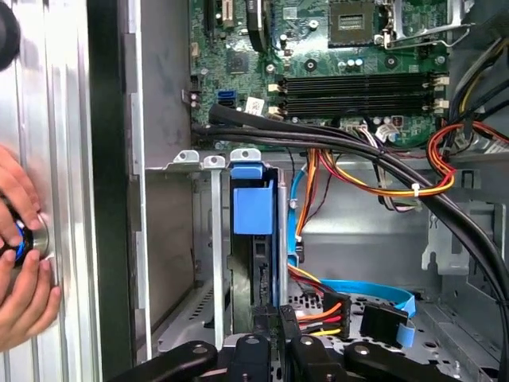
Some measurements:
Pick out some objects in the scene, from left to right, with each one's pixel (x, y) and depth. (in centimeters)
- black cable bundle: [262, 130], 24.4 cm
- blue flat cable: [292, 220], 25.5 cm
- green motherboard: [304, 43], 30.3 cm
- black power connector: [330, 300], 18.3 cm
- orange and red wire: [330, 316], 17.5 cm
- black memory slot: [405, 104], 29.0 cm
- black memory slot: [406, 83], 28.9 cm
- orange and red wire: [448, 172], 24.4 cm
- black cable bundle: [491, 111], 29.0 cm

